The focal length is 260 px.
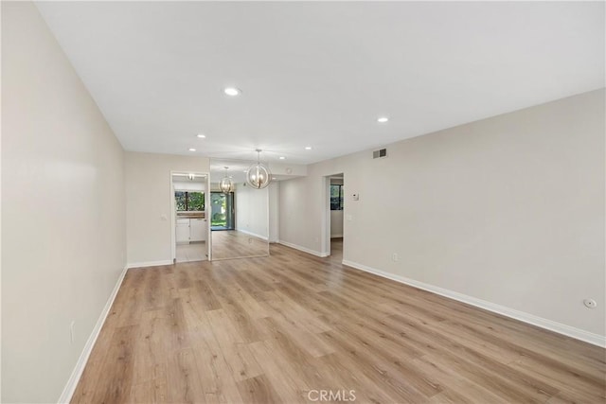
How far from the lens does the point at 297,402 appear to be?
181 cm

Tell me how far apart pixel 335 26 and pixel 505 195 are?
2.98 m

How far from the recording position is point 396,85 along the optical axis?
2.43 metres

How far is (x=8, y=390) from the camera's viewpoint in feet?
3.69

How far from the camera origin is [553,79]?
232 cm

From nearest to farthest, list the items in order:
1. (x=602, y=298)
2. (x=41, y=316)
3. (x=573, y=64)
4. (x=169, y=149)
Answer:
(x=41, y=316) → (x=573, y=64) → (x=602, y=298) → (x=169, y=149)

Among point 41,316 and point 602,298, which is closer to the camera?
point 41,316

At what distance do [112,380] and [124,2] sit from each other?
261 cm

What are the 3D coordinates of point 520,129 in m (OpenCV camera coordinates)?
(2.59, -0.87, 3.07)

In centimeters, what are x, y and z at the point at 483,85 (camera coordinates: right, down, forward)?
(170, -110, 243)

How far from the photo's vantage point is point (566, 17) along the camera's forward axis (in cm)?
156

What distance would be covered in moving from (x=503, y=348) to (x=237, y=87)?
3562mm

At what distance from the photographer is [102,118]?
3188mm

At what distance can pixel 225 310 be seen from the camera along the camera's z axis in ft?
11.0

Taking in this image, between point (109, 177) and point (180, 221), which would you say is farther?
point (180, 221)

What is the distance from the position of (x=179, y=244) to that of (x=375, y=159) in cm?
698

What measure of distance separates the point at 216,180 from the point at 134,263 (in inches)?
199

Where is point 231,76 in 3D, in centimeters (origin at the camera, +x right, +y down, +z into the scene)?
(-62, -109, 222)

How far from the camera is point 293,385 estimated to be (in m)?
1.98

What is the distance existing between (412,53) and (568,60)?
1.27m

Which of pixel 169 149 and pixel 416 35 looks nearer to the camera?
pixel 416 35

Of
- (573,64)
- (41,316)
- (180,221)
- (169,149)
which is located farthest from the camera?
(180,221)

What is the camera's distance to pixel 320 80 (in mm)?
2316
